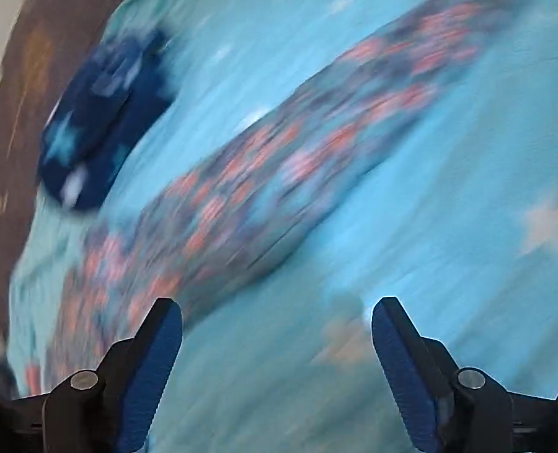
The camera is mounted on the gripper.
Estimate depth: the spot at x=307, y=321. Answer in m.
0.169 metres

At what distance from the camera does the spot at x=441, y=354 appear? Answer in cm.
8.4 centimetres

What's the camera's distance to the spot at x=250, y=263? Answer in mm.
205 millimetres

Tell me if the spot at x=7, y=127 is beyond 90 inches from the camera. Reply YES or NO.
NO

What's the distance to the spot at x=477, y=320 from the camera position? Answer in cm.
12.1 centimetres

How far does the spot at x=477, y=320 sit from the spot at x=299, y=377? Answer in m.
0.078 metres

